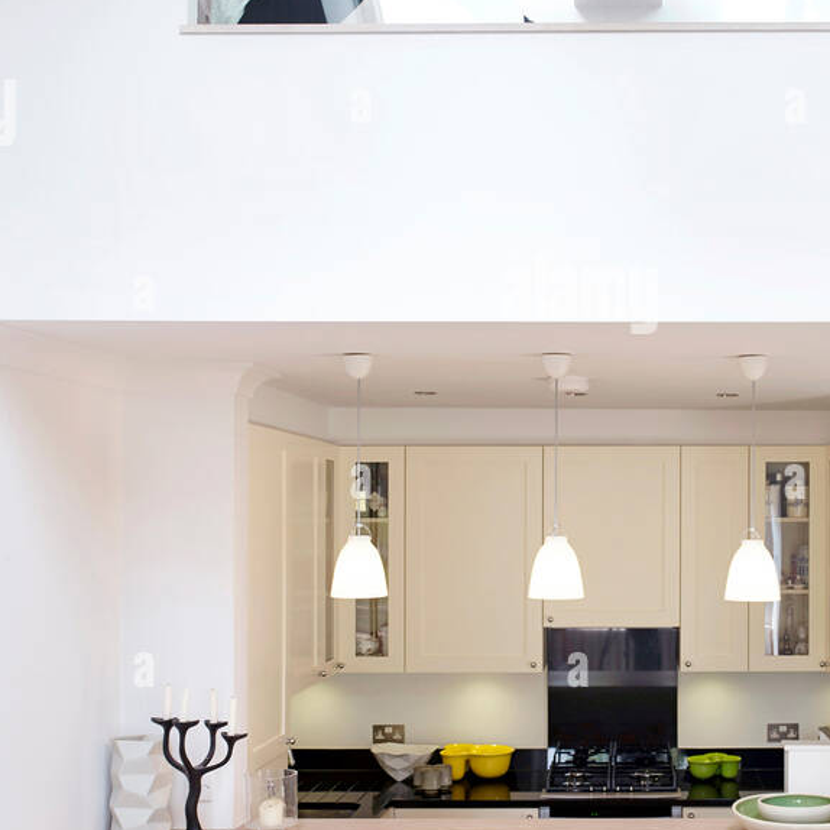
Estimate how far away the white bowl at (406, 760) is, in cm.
617.6
